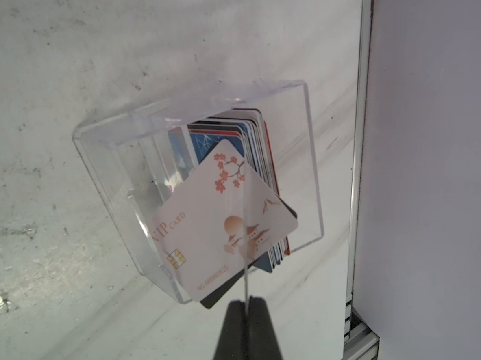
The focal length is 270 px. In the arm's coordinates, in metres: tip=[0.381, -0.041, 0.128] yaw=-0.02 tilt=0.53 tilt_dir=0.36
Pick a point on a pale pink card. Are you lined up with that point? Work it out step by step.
Pale pink card: at (205, 225)
Going straight down, the gripper lands at: (188, 228)
Gap right in the picture ≈ 0.008 m
Gap up in the picture ≈ 0.002 m
Picture right, in the arm's axes = (cos(yaw), sin(yaw)) = (cos(-0.02), sin(-0.02)) = (1.000, -0.020)
Picture up, in the arm's axes = (-sin(yaw), cos(yaw)) = (0.020, 1.000)
Move = gap right × picture right + gap up × picture up = 0.008 × (1.000, -0.020) + 0.002 × (0.020, 1.000) = (0.008, 0.002) m
Goal = tip + move = (0.381, -0.041) + (0.008, 0.002) = (0.389, -0.039) m
Length of the move = √(0.008² + 0.002²) = 0.008 m
Lined up (within 0.02 m)? 0.008 < 0.02, so yes
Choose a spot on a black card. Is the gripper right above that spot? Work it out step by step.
Black card: at (213, 298)
Going straight down, the gripper lands at: (188, 228)
Gap right in the picture ≈ 0.011 m
Gap up in the picture ≈ -0.043 m
Picture right, in the arm's axes = (cos(yaw), sin(yaw)) = (cos(-0.02), sin(-0.02)) = (1.000, -0.020)
Picture up, in the arm's axes = (-sin(yaw), cos(yaw)) = (0.020, 1.000)
Move = gap right × picture right + gap up × picture up = 0.011 × (1.000, -0.020) + (-0.043) × (0.020, 1.000) = (0.010, -0.043) m
Goal = tip + move = (0.381, -0.041) + (0.010, -0.043) = (0.391, -0.084) m
Length of the move = √(0.010² + (-0.043)²) = 0.044 m
Lined up (within 0.02 m)? 0.044 ≥ 0.02, so no
